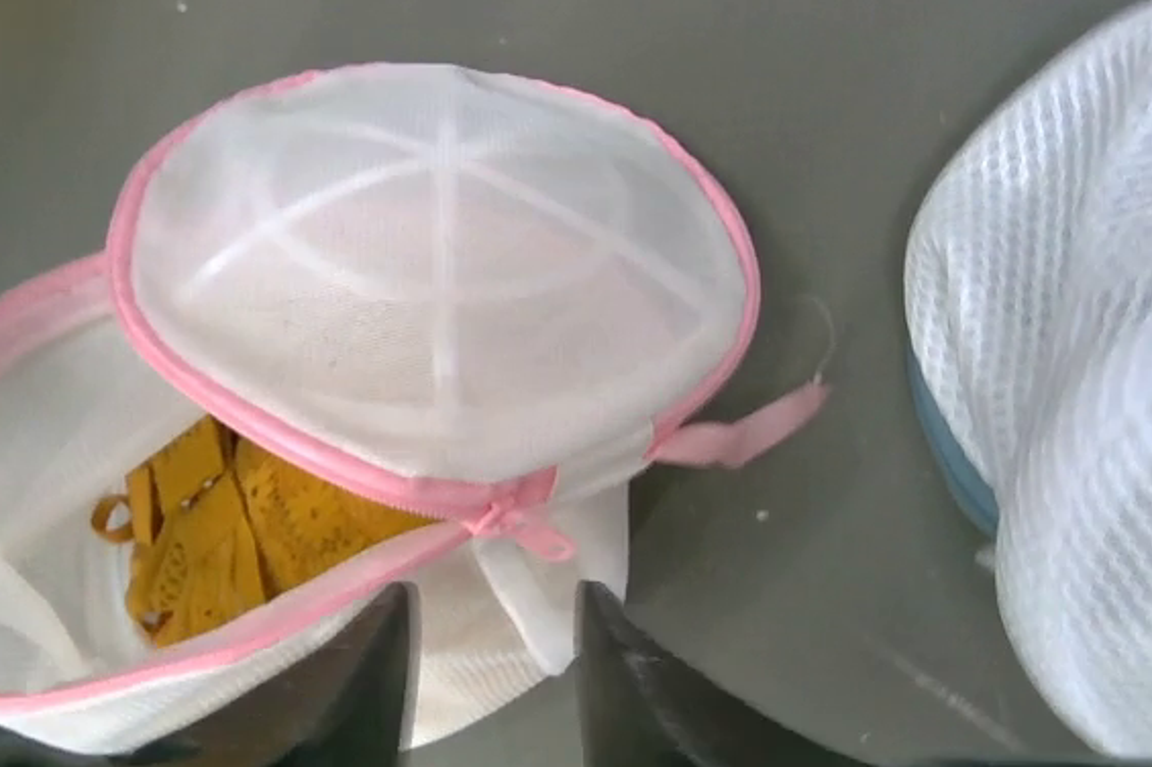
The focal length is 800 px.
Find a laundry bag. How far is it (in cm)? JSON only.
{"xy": [455, 290], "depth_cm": 16.8}
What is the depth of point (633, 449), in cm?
17.0
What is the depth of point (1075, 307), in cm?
14.2
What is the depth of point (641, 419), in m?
0.168
